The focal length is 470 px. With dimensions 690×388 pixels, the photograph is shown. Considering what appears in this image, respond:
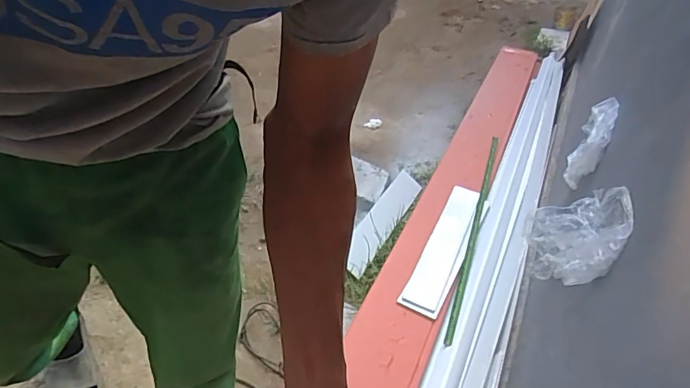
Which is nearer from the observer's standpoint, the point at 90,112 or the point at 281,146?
the point at 90,112

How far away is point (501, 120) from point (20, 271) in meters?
2.054

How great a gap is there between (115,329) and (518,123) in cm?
180.2

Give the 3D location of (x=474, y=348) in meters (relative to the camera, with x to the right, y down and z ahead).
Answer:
(0.332, 0.396, 1.215)

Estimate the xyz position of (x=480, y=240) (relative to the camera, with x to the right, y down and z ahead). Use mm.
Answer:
(447, 154, 1569)

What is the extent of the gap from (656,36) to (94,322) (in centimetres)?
156.6

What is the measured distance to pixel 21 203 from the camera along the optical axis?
0.525 metres

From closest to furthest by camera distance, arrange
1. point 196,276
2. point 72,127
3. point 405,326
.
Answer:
point 72,127 < point 196,276 < point 405,326

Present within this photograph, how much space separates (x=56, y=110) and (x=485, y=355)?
1.089 metres

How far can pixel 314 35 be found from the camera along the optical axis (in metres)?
0.322

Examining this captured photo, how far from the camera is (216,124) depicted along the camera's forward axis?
1.831 ft

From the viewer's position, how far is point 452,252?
1546 mm

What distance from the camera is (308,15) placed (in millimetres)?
319

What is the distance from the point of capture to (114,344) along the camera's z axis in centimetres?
132.6

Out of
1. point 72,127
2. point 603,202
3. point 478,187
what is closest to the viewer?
point 72,127

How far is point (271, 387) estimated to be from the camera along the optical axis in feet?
4.287

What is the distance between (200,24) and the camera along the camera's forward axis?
0.274m

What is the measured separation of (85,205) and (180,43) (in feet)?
1.150

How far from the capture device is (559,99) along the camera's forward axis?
2.233 m

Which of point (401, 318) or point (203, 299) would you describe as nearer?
point (203, 299)

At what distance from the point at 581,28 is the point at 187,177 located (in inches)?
100.32

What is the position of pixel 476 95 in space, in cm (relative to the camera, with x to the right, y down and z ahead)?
(70.0, -52.5, 252.7)

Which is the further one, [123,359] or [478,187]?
[478,187]
